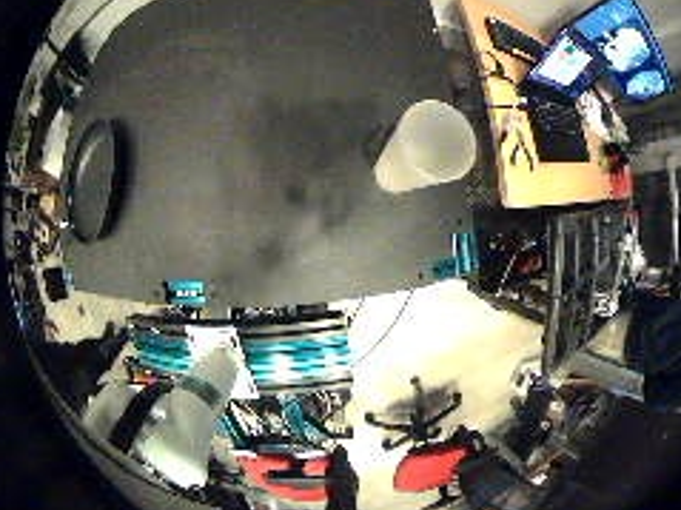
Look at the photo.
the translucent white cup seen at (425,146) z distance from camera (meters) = 0.239
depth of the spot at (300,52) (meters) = 0.309
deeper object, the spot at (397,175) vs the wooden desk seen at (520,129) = wooden desk seen at (520,129)
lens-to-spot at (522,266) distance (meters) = 1.093
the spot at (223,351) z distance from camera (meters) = 0.455
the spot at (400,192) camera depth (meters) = 0.353
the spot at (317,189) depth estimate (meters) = 0.346
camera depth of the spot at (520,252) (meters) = 1.087
